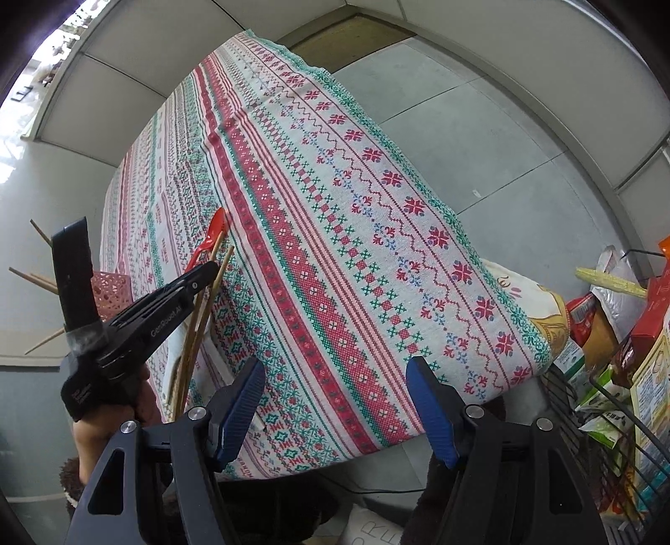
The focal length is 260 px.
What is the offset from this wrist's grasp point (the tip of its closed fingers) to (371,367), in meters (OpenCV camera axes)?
(0.023, 0.015, 0.048)

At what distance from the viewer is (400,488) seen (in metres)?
0.445

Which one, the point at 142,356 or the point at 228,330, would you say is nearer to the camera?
the point at 142,356

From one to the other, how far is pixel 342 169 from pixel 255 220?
0.093 m

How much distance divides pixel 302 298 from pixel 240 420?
128mm

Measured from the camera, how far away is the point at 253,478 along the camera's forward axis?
212 millimetres

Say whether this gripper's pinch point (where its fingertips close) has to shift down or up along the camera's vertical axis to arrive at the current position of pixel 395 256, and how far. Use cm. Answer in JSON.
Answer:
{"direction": "up", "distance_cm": 6.3}

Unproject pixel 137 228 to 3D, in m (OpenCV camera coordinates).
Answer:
(-0.347, -0.115, 0.341)

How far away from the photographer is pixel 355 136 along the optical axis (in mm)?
194

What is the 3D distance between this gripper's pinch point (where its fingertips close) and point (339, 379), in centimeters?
6.3

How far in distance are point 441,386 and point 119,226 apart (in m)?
0.621

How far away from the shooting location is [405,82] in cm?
51.0

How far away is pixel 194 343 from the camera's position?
0.235 meters

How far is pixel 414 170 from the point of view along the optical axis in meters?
0.197

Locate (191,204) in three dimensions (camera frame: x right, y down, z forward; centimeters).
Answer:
(-18.0, -11.2, 27.1)

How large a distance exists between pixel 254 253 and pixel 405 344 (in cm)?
15.2

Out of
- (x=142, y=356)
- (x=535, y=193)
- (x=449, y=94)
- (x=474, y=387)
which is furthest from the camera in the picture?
(x=449, y=94)

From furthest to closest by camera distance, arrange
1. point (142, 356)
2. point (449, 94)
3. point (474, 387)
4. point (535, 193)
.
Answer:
1. point (449, 94)
2. point (535, 193)
3. point (474, 387)
4. point (142, 356)

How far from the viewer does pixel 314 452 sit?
0.621 feet

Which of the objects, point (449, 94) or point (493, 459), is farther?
point (449, 94)

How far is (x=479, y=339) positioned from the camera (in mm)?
151

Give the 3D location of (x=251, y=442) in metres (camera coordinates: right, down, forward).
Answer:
(-0.084, 0.144, 0.214)

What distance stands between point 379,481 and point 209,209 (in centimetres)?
60.5

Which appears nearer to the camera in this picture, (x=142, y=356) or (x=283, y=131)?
(x=142, y=356)

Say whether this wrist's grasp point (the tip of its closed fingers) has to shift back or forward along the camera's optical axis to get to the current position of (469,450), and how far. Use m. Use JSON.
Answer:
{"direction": "back", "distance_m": 0.070}

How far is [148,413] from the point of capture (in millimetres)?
146

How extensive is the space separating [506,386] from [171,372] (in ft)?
1.134
